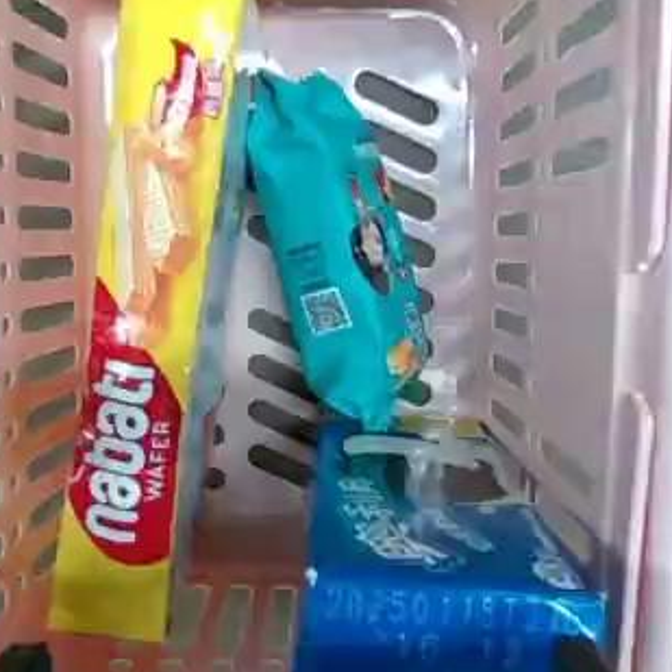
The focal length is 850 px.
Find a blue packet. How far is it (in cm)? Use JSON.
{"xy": [440, 660], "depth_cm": 16.3}
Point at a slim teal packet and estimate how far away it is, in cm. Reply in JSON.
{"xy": [336, 249], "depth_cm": 28.1}
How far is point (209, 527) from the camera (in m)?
0.34
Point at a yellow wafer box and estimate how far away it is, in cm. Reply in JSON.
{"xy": [146, 390], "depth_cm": 23.8}
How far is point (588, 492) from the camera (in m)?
0.21
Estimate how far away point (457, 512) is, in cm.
21.3
